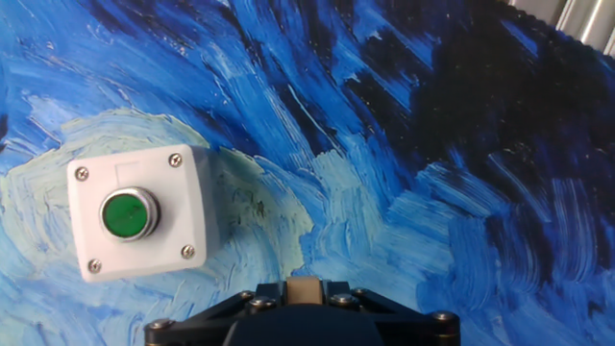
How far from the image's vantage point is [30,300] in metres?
0.30

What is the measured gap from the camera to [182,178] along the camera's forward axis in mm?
235

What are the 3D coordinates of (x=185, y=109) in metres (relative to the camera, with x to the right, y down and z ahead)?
(-0.087, -0.042, 0.303)

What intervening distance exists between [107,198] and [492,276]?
0.25 m

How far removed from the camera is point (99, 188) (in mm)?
234

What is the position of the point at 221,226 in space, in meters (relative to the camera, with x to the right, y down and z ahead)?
(-0.062, 0.040, 0.303)

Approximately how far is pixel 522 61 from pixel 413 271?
0.17 meters

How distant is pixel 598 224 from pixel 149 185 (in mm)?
298

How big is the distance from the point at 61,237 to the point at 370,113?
0.23 meters

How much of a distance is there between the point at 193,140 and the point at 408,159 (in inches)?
5.97

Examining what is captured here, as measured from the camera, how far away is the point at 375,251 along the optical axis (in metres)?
0.30

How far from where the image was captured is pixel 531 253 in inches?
11.98

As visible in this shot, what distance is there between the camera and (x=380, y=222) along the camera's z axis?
304 millimetres

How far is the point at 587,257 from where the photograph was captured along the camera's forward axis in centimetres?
30.4

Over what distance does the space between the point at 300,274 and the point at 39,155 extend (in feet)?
0.66

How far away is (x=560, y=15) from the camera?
30.5 centimetres

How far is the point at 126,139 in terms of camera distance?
0.30m

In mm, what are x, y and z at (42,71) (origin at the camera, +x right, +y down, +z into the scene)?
(-187, -68, 305)
